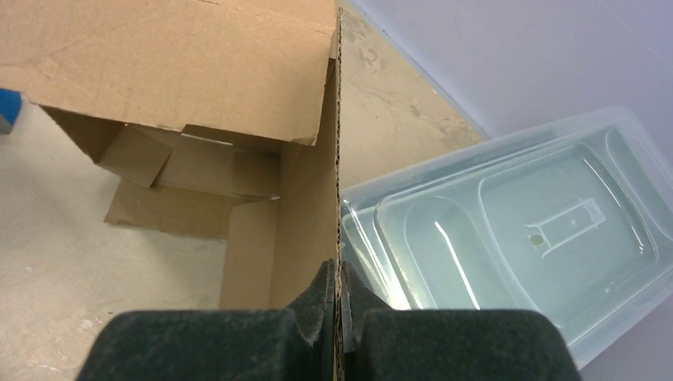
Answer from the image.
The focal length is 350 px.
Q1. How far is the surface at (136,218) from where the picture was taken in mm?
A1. ~390 millimeters

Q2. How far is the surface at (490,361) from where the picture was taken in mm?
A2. ~31 millimeters

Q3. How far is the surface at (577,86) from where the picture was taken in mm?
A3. ~496 millimeters

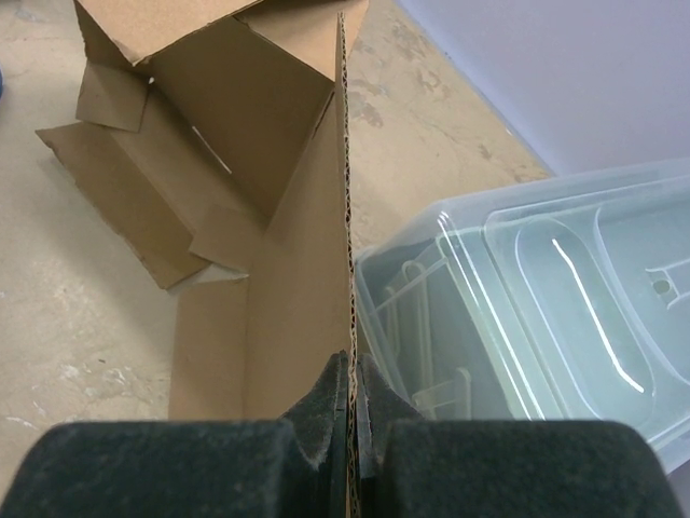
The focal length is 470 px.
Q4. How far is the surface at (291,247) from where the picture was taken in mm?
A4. ~250 millimeters

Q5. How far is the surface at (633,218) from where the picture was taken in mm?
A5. ~327 millimeters

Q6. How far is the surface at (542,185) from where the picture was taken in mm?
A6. ~314 millimeters

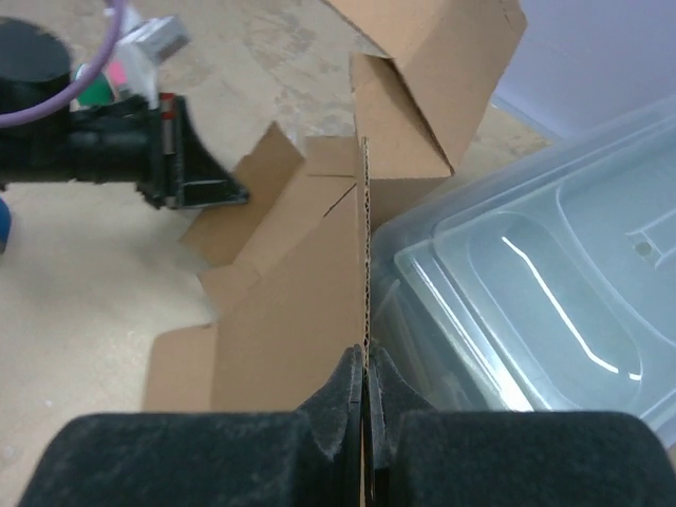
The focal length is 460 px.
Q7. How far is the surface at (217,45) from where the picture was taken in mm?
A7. ~627 millimeters

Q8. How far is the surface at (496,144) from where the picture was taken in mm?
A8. ~597 millimeters

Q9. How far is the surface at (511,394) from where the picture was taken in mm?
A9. ~231 millimeters

